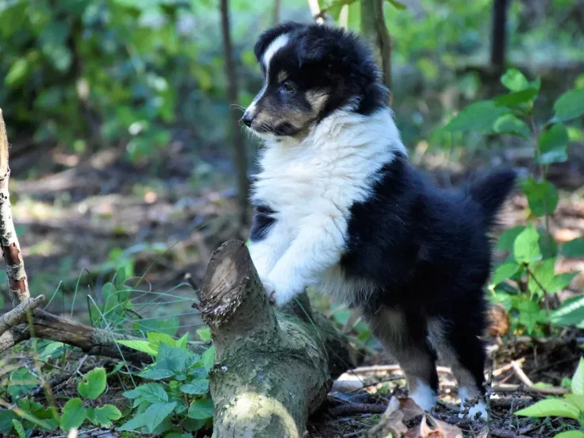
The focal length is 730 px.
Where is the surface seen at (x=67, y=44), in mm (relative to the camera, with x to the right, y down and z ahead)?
(-2397, -1871, 7737)

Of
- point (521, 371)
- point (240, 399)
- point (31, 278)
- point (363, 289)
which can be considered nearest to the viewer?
point (240, 399)

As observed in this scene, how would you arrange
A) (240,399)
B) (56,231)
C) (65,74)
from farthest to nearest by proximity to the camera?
(65,74) → (56,231) → (240,399)

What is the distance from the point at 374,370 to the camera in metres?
3.77

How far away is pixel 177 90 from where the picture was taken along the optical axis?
914 centimetres

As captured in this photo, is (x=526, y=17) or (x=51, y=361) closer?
(x=51, y=361)

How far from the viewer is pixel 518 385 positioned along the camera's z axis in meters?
3.63

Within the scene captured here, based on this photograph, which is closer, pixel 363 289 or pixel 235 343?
pixel 235 343

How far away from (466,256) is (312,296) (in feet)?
5.36

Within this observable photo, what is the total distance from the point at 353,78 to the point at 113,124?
5.36 m

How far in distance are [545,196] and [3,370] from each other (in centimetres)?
283

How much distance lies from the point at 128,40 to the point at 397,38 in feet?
12.6

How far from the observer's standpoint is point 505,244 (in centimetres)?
397

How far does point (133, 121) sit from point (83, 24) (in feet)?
3.68

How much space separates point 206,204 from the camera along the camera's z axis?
703 cm

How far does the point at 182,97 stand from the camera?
9.37 m

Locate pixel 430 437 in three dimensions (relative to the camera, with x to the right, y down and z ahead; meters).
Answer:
(0.44, 0.70, 2.33)

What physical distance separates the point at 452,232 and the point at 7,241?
1833 millimetres

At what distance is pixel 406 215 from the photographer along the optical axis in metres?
2.99

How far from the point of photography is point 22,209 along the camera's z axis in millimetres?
7018

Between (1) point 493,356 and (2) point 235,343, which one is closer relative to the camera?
(2) point 235,343

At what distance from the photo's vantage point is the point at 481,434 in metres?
2.54

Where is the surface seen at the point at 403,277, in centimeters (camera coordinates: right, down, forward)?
(47, 24, 305)
